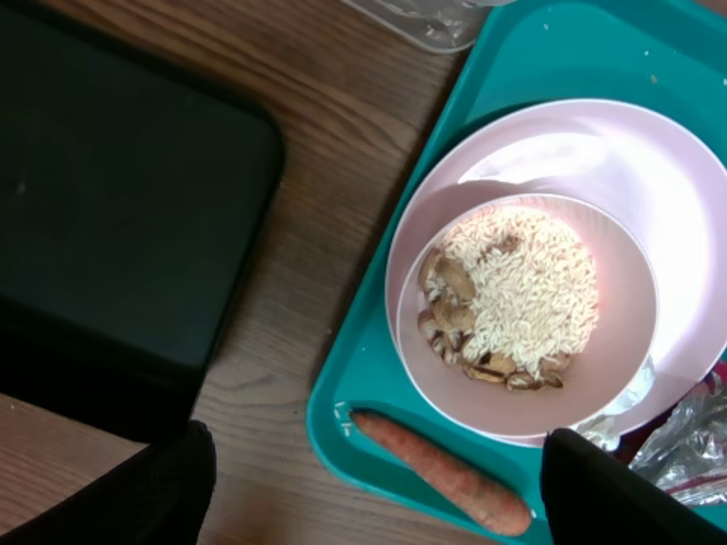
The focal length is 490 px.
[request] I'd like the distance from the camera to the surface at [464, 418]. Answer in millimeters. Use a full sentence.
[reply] Looking through the camera, the surface at [464, 418] is about 243 millimeters away.
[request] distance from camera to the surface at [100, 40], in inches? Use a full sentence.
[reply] In this image, the depth of the surface at [100, 40] is roughly 9.7 inches.
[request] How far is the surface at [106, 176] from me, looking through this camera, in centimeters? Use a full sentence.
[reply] The camera sees the surface at [106, 176] at a depth of 26.1 centimeters.
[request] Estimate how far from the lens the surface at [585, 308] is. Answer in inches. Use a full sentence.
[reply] In this image, the depth of the surface at [585, 308] is roughly 10.0 inches.
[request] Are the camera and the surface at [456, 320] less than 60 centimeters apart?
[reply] Yes
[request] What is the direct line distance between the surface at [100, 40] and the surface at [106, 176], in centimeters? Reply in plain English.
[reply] Straight-line distance, the surface at [100, 40] to the surface at [106, 176]: 6.7 centimeters.
